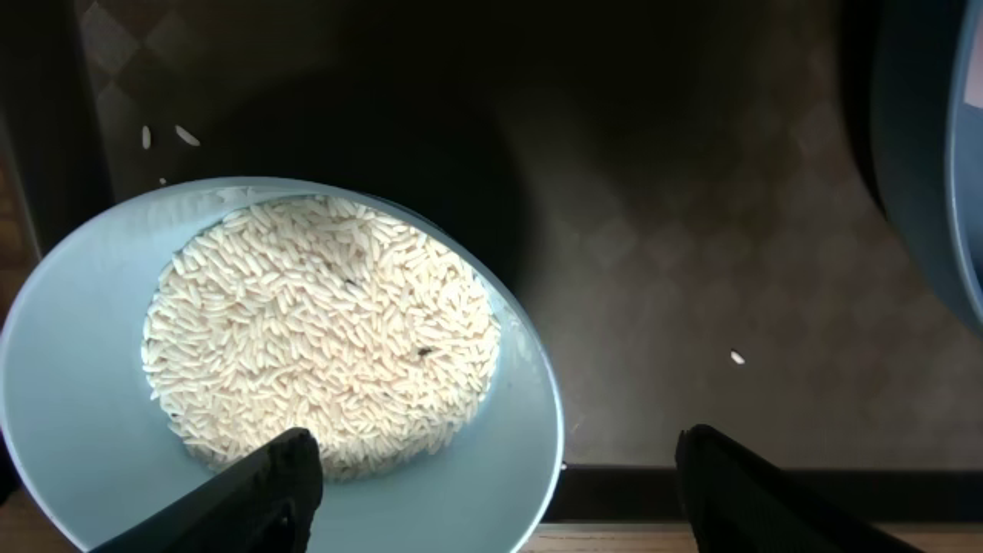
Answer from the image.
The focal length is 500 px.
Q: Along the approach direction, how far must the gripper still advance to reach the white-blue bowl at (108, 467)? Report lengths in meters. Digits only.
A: 0.02
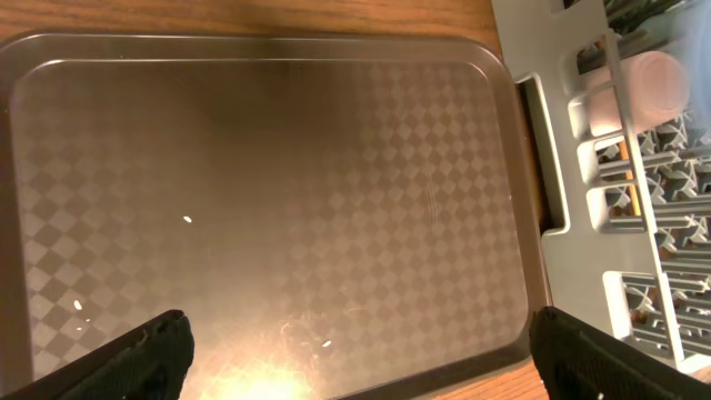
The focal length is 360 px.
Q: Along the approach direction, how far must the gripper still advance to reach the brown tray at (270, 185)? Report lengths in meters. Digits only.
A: 0.18
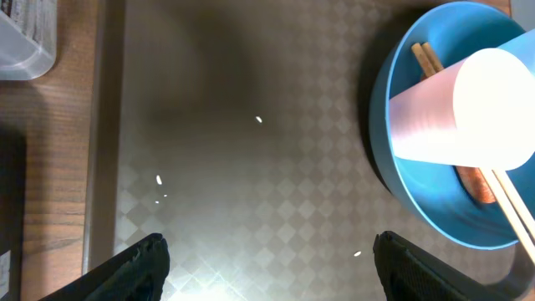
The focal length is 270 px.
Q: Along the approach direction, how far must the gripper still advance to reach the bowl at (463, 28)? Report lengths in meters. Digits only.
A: 0.20
